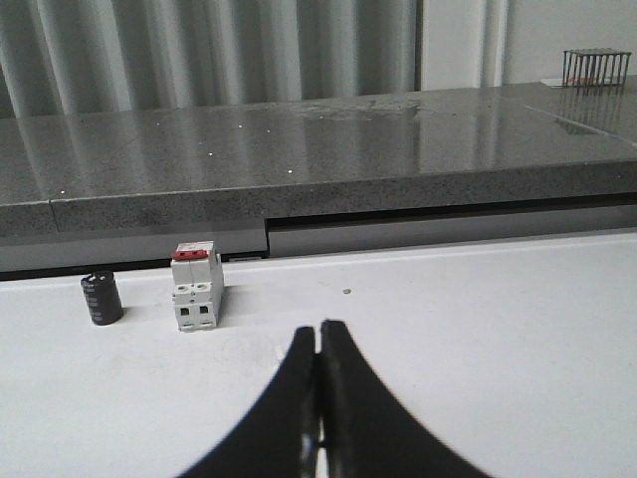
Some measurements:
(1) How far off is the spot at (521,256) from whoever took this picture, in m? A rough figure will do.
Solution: 0.57 metres
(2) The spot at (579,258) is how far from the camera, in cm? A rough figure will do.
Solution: 56 centimetres
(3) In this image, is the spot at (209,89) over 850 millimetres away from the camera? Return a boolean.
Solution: true
